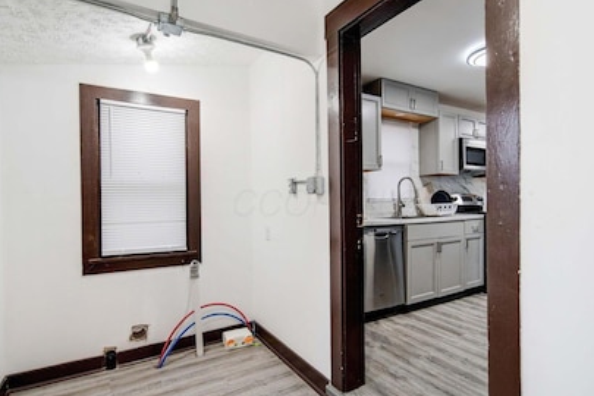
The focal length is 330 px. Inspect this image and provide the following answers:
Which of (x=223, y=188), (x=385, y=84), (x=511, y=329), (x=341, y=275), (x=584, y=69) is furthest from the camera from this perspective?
(x=385, y=84)

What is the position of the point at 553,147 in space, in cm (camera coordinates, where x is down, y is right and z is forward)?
(-15, 77, 93)

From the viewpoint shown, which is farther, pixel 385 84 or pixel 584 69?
pixel 385 84

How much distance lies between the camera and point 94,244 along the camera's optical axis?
251 cm

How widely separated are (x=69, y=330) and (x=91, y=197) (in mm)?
928

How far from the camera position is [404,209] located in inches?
165

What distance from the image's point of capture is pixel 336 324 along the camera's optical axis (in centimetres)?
193

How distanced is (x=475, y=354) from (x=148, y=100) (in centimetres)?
317

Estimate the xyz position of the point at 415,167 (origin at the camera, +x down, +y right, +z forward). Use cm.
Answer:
(-40, 163, 436)

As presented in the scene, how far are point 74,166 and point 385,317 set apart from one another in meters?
2.97

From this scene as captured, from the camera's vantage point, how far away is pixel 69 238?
2461 mm

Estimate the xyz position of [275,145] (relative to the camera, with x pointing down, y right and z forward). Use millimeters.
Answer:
(-403, -153, 2626)

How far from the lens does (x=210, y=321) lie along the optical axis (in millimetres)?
2866

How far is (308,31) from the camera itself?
2031 millimetres

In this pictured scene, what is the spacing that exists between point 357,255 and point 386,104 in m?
2.27

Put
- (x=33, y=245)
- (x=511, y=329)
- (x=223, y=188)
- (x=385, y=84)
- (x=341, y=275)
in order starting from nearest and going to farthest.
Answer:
(x=511, y=329) → (x=341, y=275) → (x=33, y=245) → (x=223, y=188) → (x=385, y=84)

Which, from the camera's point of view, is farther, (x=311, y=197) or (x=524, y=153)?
(x=311, y=197)

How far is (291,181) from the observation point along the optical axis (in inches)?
91.7

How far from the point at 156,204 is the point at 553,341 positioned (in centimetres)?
264

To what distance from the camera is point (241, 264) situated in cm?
302

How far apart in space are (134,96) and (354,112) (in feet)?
5.67

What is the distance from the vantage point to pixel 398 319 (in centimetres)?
327

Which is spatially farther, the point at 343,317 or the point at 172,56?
the point at 172,56
